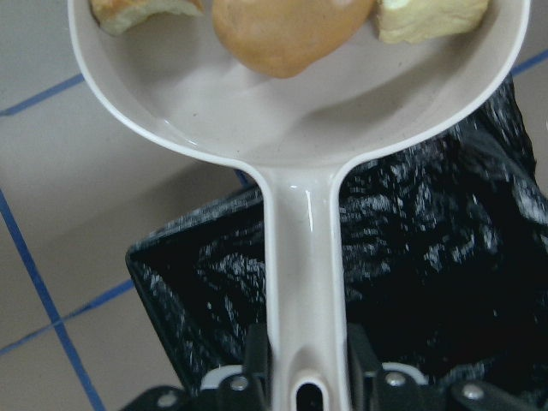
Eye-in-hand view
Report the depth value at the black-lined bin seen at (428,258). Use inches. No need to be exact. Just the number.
13

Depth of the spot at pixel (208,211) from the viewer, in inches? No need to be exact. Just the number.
13

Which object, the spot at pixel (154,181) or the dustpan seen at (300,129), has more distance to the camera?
spot at pixel (154,181)

